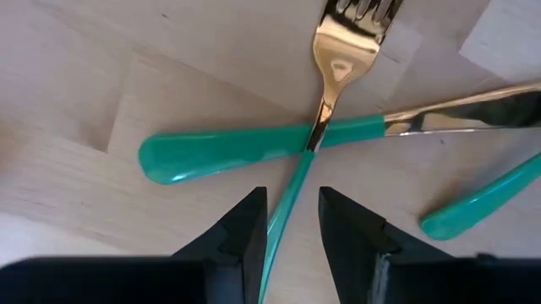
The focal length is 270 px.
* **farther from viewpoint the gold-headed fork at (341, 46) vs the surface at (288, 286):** The surface at (288, 286).
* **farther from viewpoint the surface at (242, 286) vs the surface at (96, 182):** The surface at (96, 182).
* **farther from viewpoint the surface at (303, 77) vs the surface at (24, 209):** The surface at (24, 209).
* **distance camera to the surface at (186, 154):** 116 millimeters.
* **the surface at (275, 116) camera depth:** 118 millimeters.
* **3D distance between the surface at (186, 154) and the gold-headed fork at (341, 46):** 77 millimeters.
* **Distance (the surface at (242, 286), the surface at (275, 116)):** 79 millimeters.
